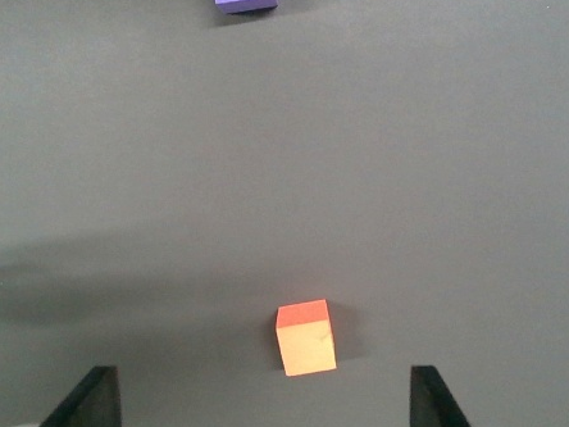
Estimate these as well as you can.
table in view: Yes
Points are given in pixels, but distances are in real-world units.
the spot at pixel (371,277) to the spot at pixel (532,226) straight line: 203 mm
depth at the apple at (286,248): No apple in this image
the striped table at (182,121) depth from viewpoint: Not found
